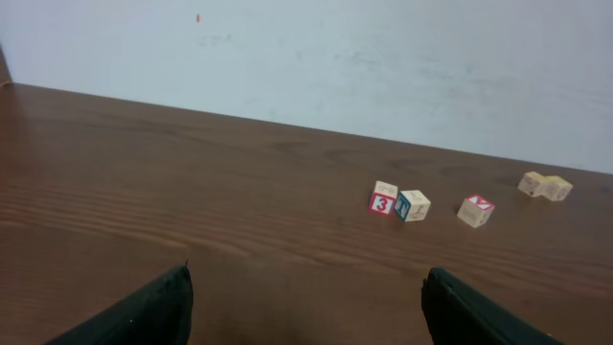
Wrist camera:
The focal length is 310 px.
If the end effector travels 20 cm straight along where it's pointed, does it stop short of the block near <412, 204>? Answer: yes
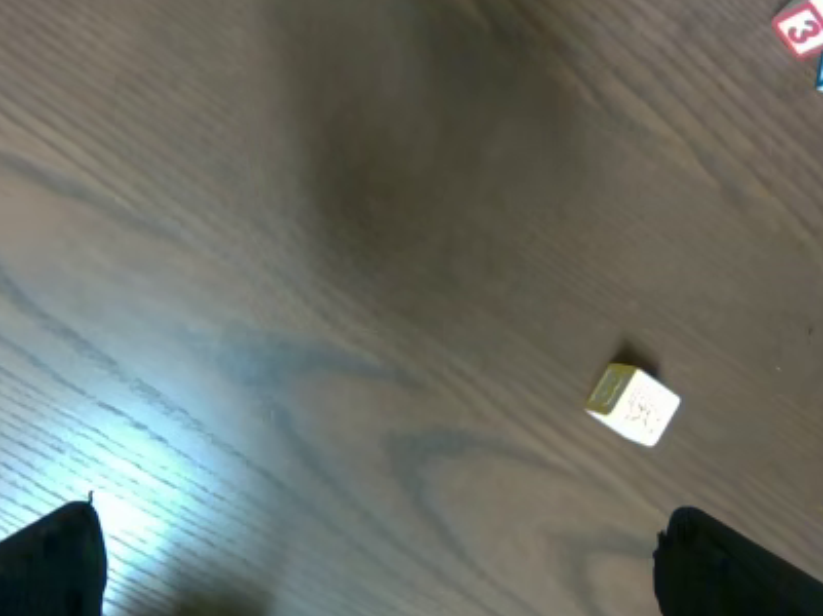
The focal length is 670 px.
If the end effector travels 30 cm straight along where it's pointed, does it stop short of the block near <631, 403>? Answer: no
